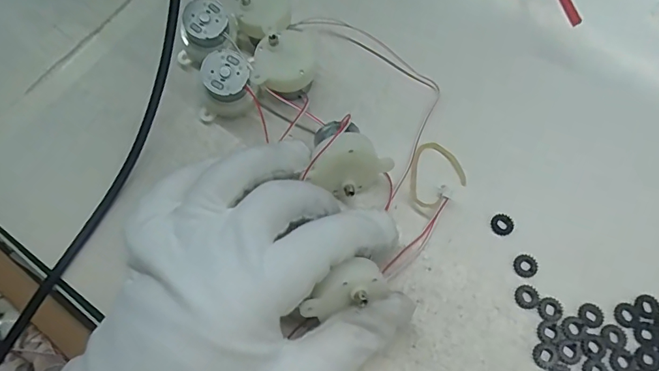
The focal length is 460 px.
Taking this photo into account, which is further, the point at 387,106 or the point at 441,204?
the point at 387,106

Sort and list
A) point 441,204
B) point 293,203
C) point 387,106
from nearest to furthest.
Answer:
1. point 293,203
2. point 441,204
3. point 387,106

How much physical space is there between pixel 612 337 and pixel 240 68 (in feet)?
0.706

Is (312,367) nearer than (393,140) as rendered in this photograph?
Yes

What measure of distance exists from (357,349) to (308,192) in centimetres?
6.7

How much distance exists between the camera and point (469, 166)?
0.777 ft

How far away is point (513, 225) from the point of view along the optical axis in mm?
222

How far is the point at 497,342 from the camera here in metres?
0.203

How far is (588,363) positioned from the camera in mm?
197

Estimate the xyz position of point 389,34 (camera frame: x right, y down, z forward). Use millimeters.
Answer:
(36, -89, 270)

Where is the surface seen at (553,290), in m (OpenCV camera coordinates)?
(0.103, 0.048, 0.210)

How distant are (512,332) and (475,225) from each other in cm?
5.2

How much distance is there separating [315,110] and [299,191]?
0.253 feet

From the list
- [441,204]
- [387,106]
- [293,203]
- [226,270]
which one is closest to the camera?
[226,270]

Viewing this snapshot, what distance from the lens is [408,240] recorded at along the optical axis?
22.4 centimetres

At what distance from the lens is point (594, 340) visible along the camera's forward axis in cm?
20.1

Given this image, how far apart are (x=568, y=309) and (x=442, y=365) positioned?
2.49 inches

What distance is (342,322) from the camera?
18.3 centimetres

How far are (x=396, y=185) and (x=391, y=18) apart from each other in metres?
0.109

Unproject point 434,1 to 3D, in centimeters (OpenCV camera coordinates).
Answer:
(6.5, -11.4, 28.2)

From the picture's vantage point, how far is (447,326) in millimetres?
207

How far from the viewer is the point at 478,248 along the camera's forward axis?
0.722ft

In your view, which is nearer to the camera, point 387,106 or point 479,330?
point 479,330
